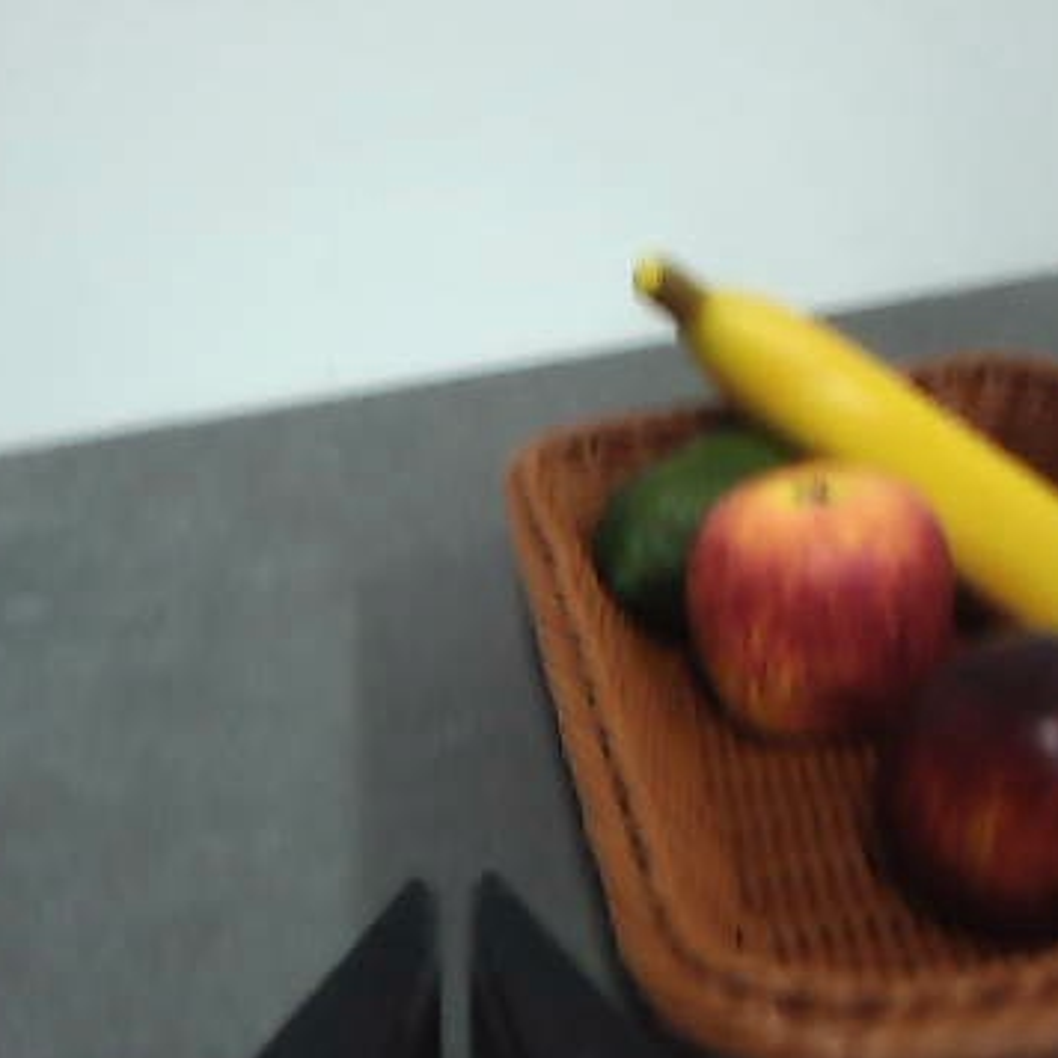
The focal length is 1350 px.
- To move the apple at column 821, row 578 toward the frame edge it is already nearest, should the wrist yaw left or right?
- left
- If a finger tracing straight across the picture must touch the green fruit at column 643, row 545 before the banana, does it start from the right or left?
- left
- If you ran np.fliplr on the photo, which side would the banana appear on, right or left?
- left
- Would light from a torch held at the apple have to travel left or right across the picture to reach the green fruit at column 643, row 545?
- left
